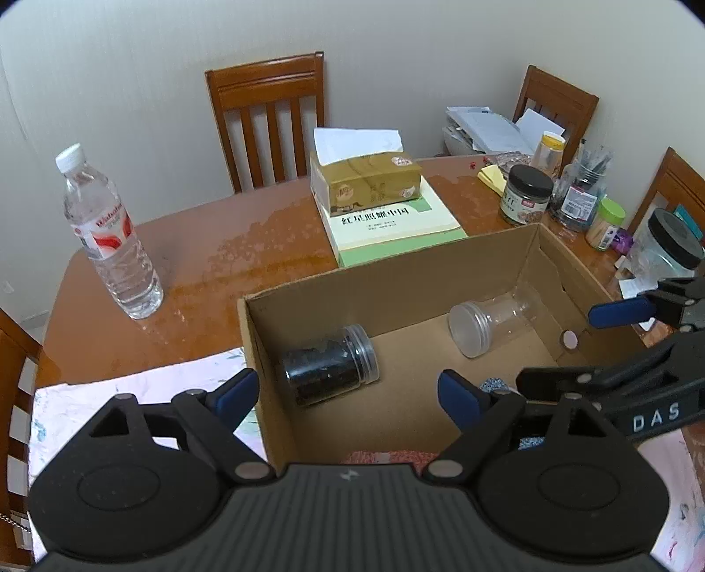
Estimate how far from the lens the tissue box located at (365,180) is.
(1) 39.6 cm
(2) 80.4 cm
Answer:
(1) 39.6 cm
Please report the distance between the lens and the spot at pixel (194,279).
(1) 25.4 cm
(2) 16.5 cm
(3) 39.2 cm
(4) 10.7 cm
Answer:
(3) 39.2 cm
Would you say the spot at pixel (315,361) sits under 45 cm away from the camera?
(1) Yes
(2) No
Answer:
(1) Yes
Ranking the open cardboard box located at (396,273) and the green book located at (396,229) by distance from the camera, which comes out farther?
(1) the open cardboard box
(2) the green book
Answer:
(2) the green book
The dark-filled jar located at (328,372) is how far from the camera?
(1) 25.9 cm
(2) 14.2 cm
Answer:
(1) 25.9 cm
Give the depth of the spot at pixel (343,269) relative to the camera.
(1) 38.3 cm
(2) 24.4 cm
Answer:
(2) 24.4 cm
